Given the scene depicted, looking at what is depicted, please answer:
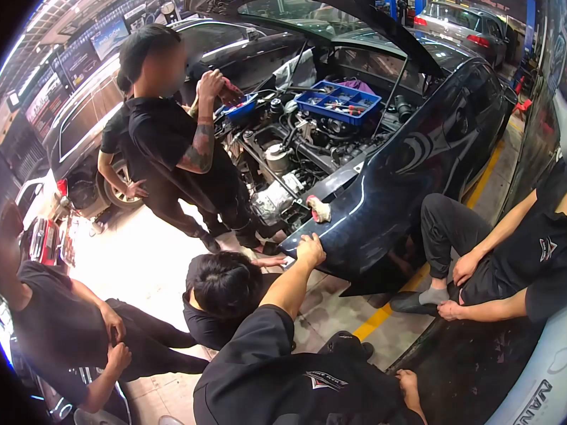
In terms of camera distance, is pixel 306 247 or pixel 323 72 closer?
pixel 306 247

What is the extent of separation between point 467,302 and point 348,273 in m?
0.509

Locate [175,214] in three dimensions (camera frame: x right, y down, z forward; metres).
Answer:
(-0.789, 0.017, 1.440)

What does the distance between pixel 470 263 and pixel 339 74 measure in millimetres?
1673

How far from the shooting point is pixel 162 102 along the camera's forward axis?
65.7 centimetres

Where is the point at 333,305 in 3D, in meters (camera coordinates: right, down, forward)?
(0.337, 0.657, 1.395)

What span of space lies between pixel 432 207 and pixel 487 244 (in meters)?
0.256

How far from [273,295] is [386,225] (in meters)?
1.094

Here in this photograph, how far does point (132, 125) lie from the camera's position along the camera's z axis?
1.749ft

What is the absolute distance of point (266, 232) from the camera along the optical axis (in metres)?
1.451

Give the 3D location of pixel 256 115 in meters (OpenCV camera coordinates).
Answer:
(-0.209, -0.710, 1.475)

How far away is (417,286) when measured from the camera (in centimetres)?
125.6

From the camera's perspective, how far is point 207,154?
706 millimetres

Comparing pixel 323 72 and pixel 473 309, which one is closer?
pixel 473 309

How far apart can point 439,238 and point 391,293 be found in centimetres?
46.1

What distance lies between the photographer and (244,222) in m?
1.219

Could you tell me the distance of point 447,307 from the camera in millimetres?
605

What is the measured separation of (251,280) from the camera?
651mm

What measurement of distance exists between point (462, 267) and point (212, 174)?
1.074 meters

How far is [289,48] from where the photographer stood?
222.7 cm
